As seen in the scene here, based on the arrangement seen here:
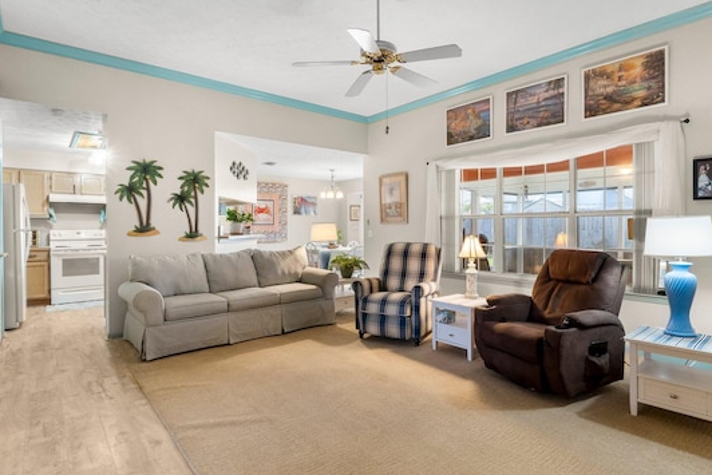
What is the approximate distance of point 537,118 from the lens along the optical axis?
4289 mm

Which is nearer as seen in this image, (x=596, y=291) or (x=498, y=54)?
(x=596, y=291)

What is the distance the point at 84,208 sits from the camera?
24.1ft

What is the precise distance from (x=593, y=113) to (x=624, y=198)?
87 centimetres

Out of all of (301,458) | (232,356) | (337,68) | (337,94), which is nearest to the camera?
(301,458)

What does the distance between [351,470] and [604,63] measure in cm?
400

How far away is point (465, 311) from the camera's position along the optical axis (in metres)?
3.65

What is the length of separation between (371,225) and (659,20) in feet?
13.7

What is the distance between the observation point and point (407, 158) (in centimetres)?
580

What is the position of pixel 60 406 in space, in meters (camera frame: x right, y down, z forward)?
(-1.91, 1.09, 2.78)

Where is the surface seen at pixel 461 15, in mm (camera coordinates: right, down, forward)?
(859, -1806, 3310)

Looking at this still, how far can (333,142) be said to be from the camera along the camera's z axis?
610cm

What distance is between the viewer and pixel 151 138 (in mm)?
4589

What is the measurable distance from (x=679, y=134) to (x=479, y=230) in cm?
223

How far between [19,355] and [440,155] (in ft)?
16.0

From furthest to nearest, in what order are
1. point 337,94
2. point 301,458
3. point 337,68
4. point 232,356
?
point 337,94, point 337,68, point 232,356, point 301,458

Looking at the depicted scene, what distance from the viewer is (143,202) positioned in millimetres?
4574

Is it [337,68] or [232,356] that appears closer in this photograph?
[232,356]

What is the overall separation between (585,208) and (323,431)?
3.30 m

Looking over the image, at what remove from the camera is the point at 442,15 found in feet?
10.9

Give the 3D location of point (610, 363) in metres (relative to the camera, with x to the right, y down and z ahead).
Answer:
(1.78, 0.88, 2.79)

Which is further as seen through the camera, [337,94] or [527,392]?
[337,94]

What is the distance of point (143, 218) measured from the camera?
458 centimetres
